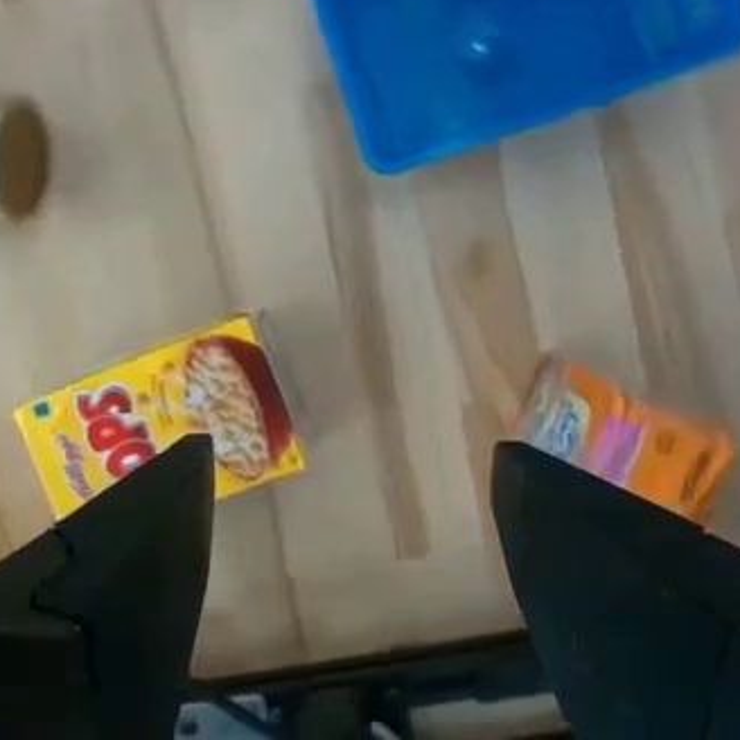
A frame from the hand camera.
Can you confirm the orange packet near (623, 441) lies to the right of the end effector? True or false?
true
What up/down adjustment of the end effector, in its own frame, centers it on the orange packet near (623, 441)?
down 5.0 cm
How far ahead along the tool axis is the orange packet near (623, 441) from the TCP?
10.4 cm
